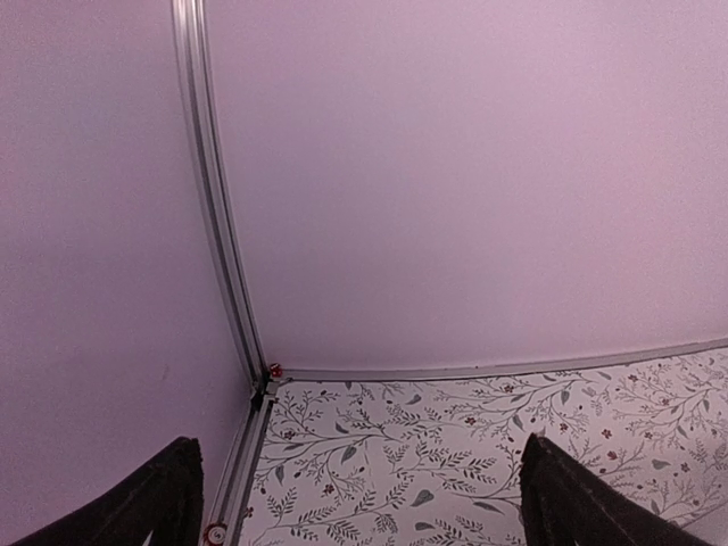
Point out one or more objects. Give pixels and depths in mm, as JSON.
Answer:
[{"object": "metal frame post", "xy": [222, 228], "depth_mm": 504}]

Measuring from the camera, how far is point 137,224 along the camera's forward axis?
1.111 feet

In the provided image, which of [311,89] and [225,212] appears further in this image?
[225,212]

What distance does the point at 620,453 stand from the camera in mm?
421

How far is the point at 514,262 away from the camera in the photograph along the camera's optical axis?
20.78 inches

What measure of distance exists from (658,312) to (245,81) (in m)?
0.760

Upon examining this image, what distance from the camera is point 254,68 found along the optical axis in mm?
419

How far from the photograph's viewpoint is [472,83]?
418 millimetres

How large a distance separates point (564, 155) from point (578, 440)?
0.397 metres

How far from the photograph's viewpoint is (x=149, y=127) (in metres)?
0.348

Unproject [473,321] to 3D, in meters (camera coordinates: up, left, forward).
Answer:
(-0.083, -0.175, 0.579)

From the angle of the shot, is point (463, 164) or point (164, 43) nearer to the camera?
point (164, 43)

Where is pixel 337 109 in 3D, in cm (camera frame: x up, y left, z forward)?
(19.1, 2.8, 44.2)

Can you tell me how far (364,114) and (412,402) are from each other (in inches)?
16.12

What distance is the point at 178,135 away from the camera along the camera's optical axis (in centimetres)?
40.9

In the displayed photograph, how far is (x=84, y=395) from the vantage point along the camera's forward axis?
251mm

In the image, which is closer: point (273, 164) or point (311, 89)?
point (311, 89)

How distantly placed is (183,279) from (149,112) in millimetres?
199
